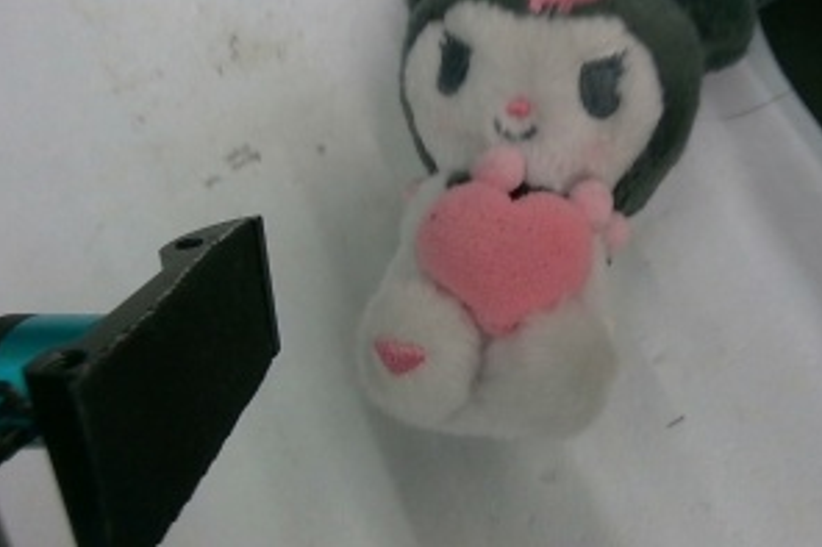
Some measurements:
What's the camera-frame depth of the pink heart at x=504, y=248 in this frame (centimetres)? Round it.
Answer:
around 10 cm
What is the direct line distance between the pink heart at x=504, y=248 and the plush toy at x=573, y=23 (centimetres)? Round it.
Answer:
around 4 cm
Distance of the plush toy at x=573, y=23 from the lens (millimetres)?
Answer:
around 112 mm
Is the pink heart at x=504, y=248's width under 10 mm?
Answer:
nope
